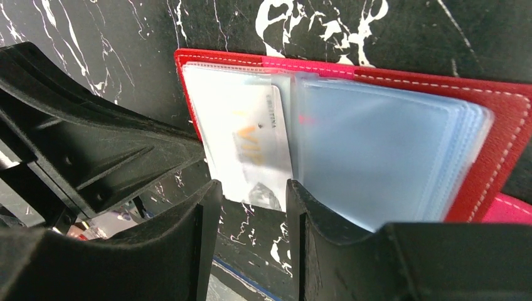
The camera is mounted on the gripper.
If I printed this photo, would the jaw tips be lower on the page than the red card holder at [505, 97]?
yes
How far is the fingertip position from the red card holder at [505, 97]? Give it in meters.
0.111
